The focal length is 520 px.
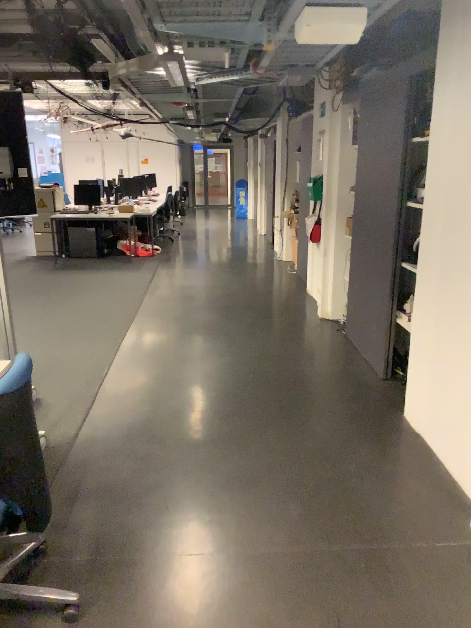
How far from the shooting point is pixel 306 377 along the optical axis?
12.5 ft

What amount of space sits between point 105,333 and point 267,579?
10.3 feet

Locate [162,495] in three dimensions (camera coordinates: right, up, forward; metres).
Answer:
(-0.34, -0.89, 2.46)

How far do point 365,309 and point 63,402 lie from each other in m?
2.35

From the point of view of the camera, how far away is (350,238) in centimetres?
452

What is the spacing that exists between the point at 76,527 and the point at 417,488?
158cm

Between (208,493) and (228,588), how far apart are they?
583 millimetres

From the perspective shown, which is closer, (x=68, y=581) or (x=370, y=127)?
(x=68, y=581)

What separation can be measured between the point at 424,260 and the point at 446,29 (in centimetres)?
112

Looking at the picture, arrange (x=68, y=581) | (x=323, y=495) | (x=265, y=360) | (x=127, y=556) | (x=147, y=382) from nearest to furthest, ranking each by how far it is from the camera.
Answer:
(x=68, y=581) → (x=127, y=556) → (x=323, y=495) → (x=147, y=382) → (x=265, y=360)

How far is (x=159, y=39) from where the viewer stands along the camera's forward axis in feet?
9.37

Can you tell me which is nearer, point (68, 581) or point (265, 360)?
point (68, 581)

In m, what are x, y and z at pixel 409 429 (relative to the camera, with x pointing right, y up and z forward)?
(1.01, -0.71, 3.01)

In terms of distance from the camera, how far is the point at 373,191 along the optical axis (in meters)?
3.95

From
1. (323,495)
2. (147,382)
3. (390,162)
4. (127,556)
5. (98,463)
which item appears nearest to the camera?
(127,556)

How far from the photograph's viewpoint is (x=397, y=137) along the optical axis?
10.9 ft

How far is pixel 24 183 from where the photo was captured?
2807mm

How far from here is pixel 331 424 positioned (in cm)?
312

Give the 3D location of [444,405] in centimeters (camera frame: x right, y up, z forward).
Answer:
(110, -51, 273)

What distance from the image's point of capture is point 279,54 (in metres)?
2.95

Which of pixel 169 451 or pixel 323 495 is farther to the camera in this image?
pixel 169 451

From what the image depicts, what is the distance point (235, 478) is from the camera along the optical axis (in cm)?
260

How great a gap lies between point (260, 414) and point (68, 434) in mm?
1146
